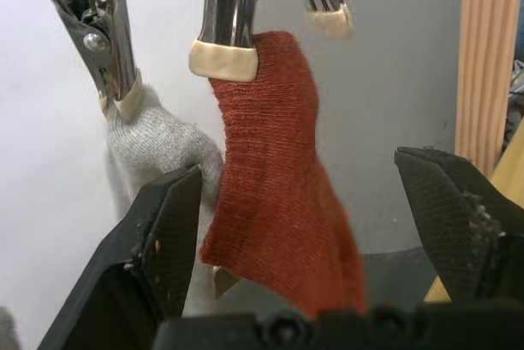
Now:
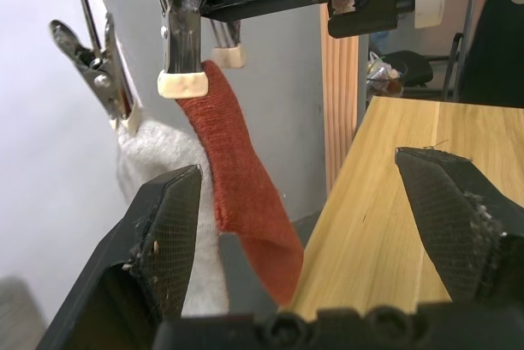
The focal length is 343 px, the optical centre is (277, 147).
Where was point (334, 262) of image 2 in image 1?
hidden
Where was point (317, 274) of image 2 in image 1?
hidden
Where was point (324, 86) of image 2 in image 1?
[461, 92]
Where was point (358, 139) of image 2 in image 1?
[505, 161]
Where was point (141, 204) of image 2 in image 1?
on the gripper
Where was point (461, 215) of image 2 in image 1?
on the gripper
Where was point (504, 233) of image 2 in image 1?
on the gripper
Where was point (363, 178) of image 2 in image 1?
hidden
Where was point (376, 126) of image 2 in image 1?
out of view
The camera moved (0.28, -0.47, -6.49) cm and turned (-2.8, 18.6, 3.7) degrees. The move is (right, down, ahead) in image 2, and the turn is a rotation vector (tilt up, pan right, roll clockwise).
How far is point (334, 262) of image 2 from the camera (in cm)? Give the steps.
Same point in image 1: hidden, so can't triangulate
Estimated depth ≈ 35.7 cm
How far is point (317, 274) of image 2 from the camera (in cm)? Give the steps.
Same point in image 1: hidden, so can't triangulate
Estimated depth ≈ 35.1 cm
